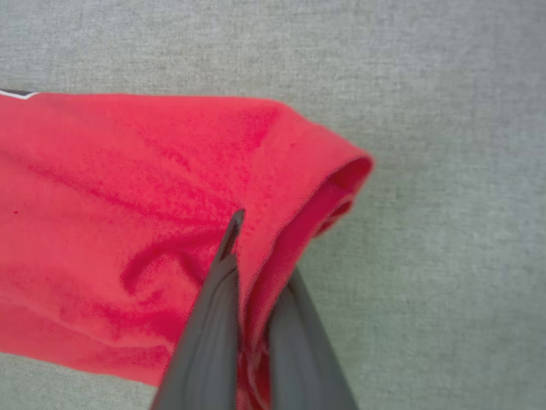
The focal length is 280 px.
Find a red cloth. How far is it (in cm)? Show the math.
Position in the image: (66, 195)
Endpoints: (77, 368), (136, 95)
Size in the image = sqrt((136 - 77)**2 + (368 - 95)**2) = 279 px
True size ~ 13.8 cm
Distance from the camera = focal length * true size / size in the image = 280 * 13.8 / 279 = 13.8 cm
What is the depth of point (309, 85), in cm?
11.8
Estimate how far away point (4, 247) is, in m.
0.140
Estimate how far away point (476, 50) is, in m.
0.111
